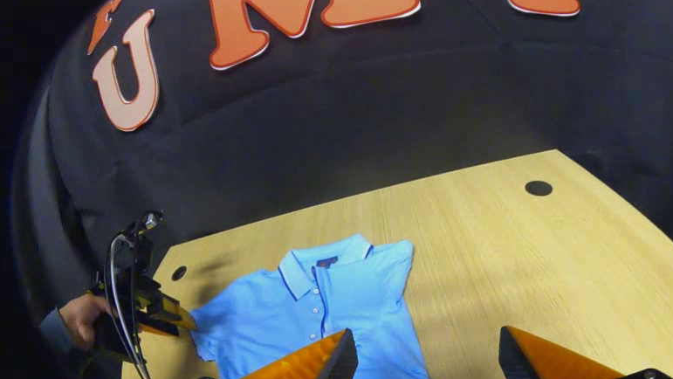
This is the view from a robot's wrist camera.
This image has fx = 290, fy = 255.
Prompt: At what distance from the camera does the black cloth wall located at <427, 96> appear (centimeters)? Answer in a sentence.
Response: The estimated depth of the black cloth wall located at <427, 96> from the camera is 44.3 centimeters.

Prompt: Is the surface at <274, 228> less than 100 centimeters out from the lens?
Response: yes

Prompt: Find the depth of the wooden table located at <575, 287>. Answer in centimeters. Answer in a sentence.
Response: The camera sees the wooden table located at <575, 287> at a depth of 21.8 centimeters.

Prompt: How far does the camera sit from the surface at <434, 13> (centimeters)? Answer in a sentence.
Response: The camera is separated from the surface at <434, 13> by 33.7 centimeters.

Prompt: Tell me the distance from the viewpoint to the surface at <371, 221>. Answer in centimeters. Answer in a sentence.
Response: In camera coordinates, the surface at <371, 221> has a depth of 50.7 centimeters.

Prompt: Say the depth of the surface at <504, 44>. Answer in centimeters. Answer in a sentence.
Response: The distance between the lens and the surface at <504, 44> is 35.1 centimeters.

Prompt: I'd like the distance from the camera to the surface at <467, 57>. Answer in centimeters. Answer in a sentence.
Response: The surface at <467, 57> appears at a camera distance of 38.1 centimeters.

